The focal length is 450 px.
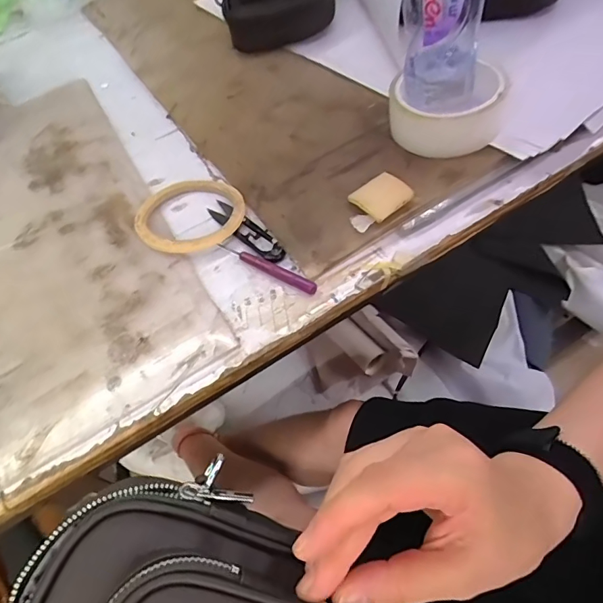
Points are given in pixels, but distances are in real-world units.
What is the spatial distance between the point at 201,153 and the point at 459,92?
0.823ft

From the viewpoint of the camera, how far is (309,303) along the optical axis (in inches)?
13.20

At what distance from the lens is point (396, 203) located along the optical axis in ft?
1.160

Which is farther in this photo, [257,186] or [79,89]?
[79,89]

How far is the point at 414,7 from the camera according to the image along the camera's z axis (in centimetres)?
33.3

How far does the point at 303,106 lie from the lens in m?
0.446

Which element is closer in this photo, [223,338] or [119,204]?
[223,338]

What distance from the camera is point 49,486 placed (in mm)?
288

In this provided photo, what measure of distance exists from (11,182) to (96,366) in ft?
0.916

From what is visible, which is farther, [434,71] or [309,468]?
[309,468]

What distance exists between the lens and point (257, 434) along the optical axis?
75.0 cm

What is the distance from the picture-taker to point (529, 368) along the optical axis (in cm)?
83.9

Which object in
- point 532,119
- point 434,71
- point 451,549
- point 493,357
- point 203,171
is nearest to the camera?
point 451,549

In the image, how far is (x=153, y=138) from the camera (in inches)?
19.61

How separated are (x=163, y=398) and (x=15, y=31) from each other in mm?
751

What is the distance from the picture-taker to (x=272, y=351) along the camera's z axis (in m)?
0.321

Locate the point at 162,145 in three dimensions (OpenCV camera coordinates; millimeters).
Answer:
(-150, -169, 490)

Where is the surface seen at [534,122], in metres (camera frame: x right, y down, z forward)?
(0.289, -0.223, 0.562)

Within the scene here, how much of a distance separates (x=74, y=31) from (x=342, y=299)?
26.17 inches

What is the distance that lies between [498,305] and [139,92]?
729 millimetres

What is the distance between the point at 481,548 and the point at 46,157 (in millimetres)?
530

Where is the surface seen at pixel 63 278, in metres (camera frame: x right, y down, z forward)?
(-0.203, -0.020, 0.387)

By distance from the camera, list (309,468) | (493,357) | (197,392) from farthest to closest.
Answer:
(493,357) > (309,468) > (197,392)
